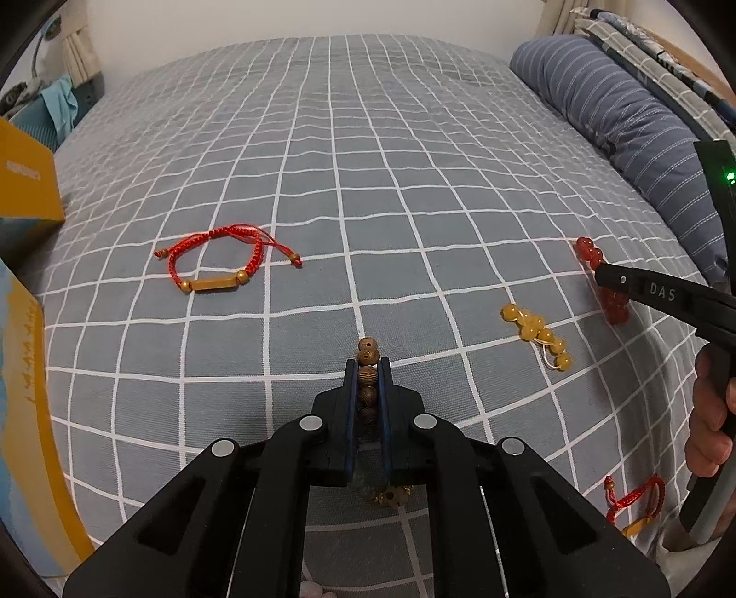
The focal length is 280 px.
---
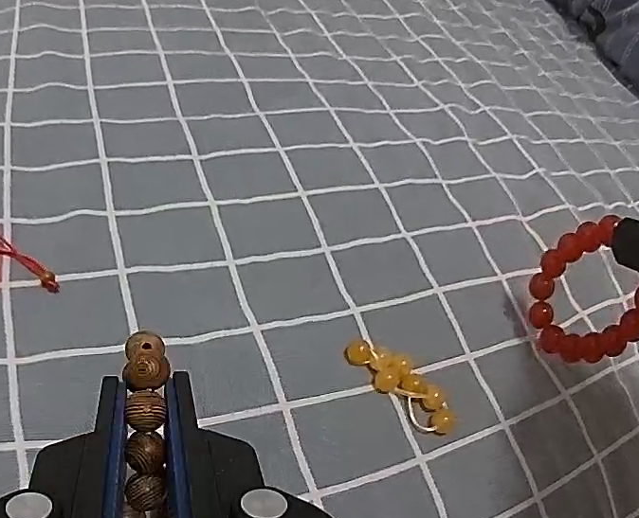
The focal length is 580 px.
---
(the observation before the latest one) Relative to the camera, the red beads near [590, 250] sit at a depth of 181 millimetres.
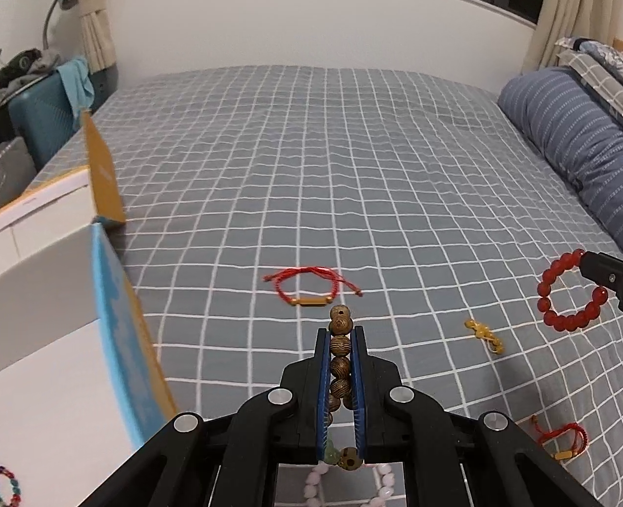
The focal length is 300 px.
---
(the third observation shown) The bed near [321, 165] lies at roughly 546 millimetres from the camera.
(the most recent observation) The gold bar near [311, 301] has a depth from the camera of 317 millimetres.
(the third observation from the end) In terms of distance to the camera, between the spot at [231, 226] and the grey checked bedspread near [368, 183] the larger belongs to the grey checked bedspread near [368, 183].
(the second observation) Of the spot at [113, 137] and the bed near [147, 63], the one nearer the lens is the spot at [113, 137].
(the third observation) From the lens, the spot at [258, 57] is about 917 millimetres away.
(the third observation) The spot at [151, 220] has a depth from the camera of 427 millimetres.
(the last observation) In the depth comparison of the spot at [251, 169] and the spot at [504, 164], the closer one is the spot at [251, 169].
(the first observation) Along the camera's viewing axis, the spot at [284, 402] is 121 millimetres out.
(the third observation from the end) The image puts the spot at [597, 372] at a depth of 136 millimetres.
